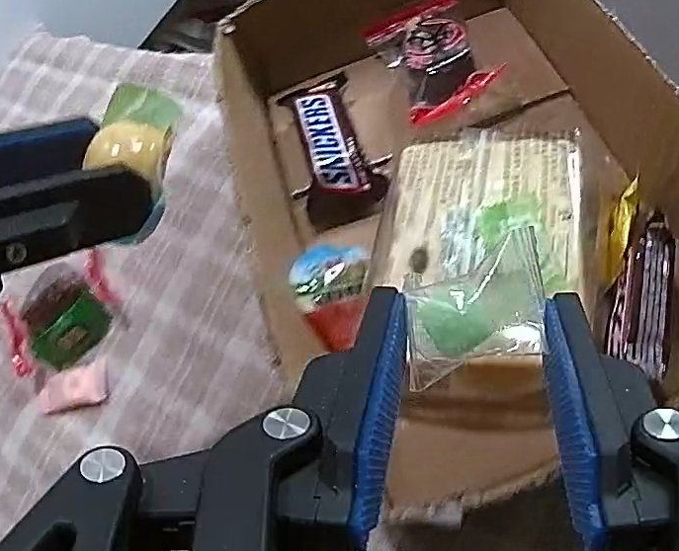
<question>Depth reading at the surface at column 439, row 100? Use centimeters. Use a full sentence.</question>
<answer>The image puts the surface at column 439, row 100 at a depth of 28.1 centimeters.</answer>
<question>Is the surface at column 116, row 269 or the surface at column 592, row 61 the nearer one? Use a full sentence.</question>
<answer>In the comparison between the surface at column 116, row 269 and the surface at column 592, row 61, the closer to the camera is the surface at column 592, row 61.</answer>
<question>Answer this for the image: the surface at column 638, row 76 closer to the camera than the surface at column 55, row 144?</question>
<answer>Nope.</answer>
<question>Estimate how far from the lens the surface at column 360, row 300 is. Use centimeters. Use a full sentence.</question>
<answer>The camera is separated from the surface at column 360, row 300 by 25.1 centimeters.</answer>
<question>Need depth of the surface at column 610, row 63 from the camera. Use centimeters. Use a full sentence.</question>
<answer>Along the camera's viewing axis, the surface at column 610, row 63 is 23.9 centimeters out.</answer>
<question>how far is it the surface at column 592, row 61 to the surface at column 439, row 100
Use centimeters. Use a full sentence.</question>
<answer>The actual distance between the surface at column 592, row 61 and the surface at column 439, row 100 is close to 7.6 centimeters.</answer>
<question>Roughly how far is the surface at column 116, row 269 from the surface at column 360, row 300 in the actual scene? Use centimeters. Use a full sentence.</question>
<answer>Measured in 3D, the distance from the surface at column 116, row 269 to the surface at column 360, row 300 is 15.5 centimeters.</answer>
<question>Measure the surface at column 55, row 144 to the surface at column 638, row 76, straight line. Use centimeters. Use a full sentence.</question>
<answer>The straight-line distance between the surface at column 55, row 144 and the surface at column 638, row 76 is 22.0 centimeters.</answer>
